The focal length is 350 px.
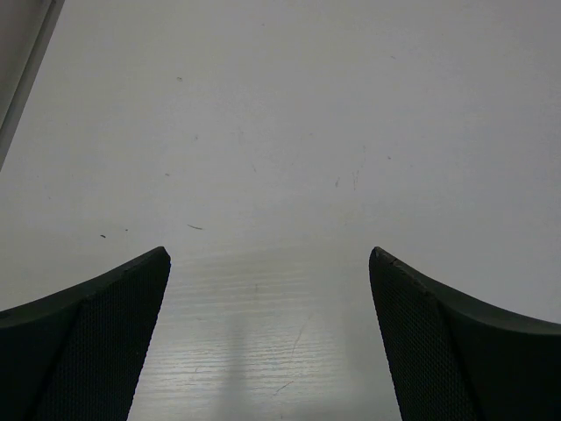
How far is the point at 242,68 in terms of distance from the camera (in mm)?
335

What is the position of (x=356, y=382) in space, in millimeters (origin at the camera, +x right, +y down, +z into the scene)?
(44, 99, 201)

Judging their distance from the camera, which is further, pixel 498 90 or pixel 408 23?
pixel 408 23

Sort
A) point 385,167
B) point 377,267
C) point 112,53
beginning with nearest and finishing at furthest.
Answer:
1. point 377,267
2. point 385,167
3. point 112,53

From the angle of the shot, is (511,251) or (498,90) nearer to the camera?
(511,251)

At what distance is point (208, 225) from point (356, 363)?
0.137 m

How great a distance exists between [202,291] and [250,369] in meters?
0.059

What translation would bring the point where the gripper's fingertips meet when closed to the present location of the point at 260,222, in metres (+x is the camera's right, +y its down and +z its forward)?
(-0.008, -0.010, 0.104)

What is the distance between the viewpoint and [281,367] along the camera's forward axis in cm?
20.7

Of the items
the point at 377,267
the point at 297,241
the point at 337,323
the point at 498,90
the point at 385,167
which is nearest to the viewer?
the point at 377,267

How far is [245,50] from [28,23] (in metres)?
0.291

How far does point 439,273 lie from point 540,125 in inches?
6.57

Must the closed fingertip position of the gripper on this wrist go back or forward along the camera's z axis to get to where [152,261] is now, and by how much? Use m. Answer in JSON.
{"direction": "back", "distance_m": 0.021}

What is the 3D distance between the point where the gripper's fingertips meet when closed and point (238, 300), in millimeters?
90

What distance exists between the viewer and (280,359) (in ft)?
0.685

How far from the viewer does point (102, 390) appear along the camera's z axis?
0.307 feet

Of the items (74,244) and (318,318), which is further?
(74,244)

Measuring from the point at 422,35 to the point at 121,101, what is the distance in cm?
30.5

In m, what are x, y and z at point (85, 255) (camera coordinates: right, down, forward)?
(-0.142, 0.030, 0.248)

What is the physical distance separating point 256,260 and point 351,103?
0.166 metres

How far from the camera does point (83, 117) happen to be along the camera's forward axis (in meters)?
0.314

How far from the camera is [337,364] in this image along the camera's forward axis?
0.676ft

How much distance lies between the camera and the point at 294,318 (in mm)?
220

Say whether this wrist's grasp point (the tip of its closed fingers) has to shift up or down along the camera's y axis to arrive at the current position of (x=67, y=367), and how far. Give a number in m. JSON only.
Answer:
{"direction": "down", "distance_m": 0.019}

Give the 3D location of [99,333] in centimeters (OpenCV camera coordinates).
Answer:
(-4.9, 3.2, 9.2)

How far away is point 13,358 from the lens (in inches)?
2.49

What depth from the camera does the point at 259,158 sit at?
28.2 centimetres
